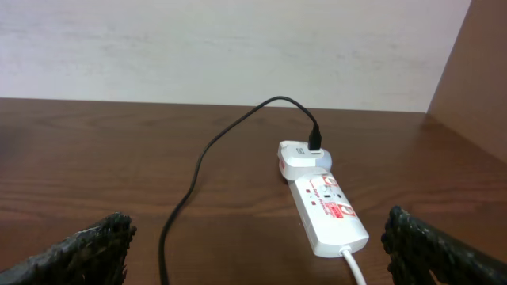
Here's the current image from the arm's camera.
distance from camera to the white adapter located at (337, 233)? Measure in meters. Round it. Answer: 0.28 meters
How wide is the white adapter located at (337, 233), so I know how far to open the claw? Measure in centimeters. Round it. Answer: 6 centimeters
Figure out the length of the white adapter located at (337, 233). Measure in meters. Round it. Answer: 0.16 meters
